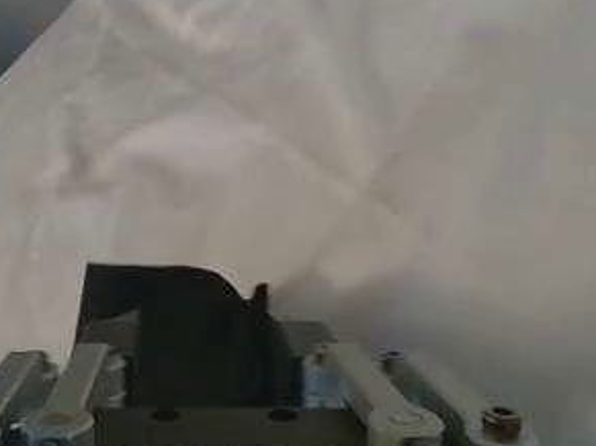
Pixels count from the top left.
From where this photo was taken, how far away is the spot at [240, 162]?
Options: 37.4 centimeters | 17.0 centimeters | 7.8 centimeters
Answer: 37.4 centimeters
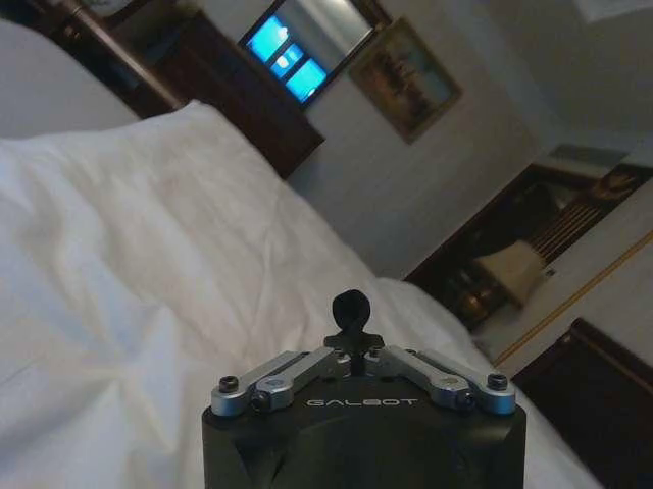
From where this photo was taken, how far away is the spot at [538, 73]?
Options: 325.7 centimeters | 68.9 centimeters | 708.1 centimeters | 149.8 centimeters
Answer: 325.7 centimeters
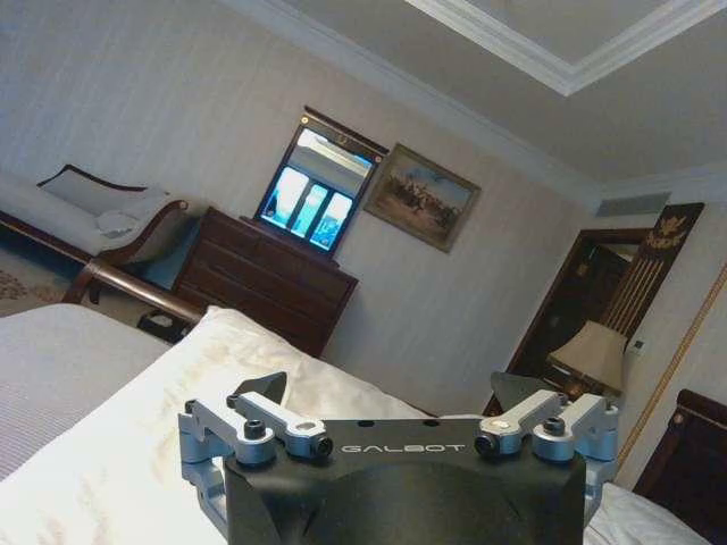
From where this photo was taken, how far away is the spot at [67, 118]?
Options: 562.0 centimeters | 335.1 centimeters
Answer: 335.1 centimeters
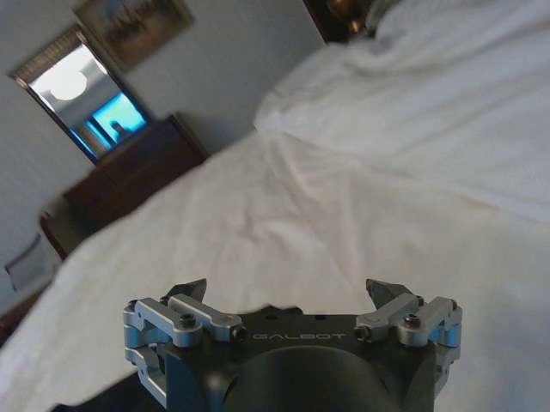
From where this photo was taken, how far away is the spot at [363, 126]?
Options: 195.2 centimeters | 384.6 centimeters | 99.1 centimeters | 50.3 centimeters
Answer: 50.3 centimeters
